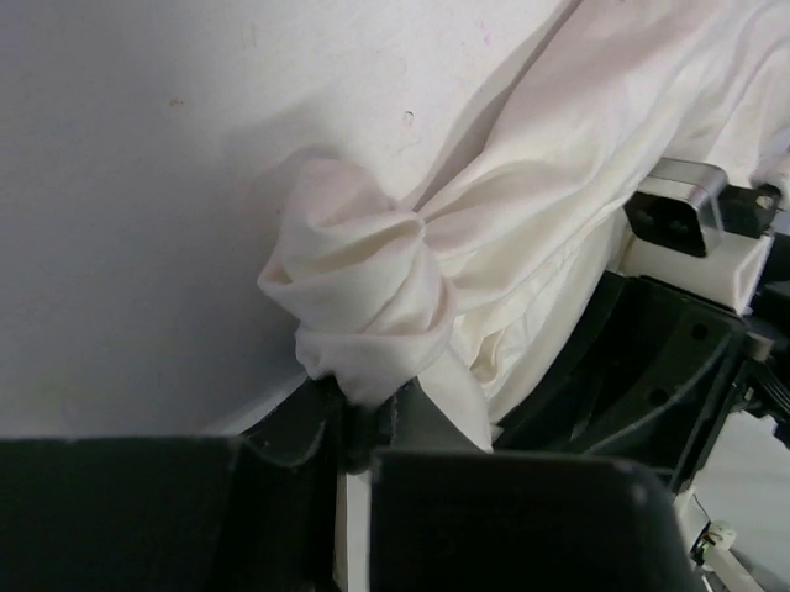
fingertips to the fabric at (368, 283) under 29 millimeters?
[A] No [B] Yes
[A]

